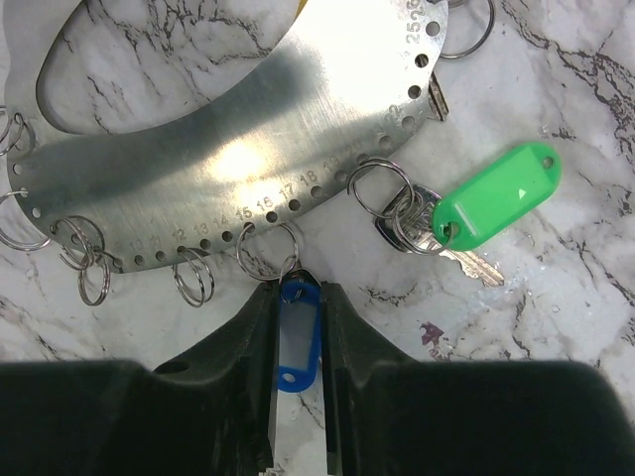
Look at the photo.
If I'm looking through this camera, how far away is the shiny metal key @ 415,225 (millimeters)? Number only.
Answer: 144
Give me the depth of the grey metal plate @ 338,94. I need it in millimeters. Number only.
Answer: 137
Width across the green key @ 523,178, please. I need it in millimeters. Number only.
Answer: 20
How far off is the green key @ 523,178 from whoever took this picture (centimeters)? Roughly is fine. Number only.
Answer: 13
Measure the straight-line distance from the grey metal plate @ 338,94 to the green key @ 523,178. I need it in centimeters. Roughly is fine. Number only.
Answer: 7
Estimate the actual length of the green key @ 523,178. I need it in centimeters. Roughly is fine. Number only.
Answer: 5
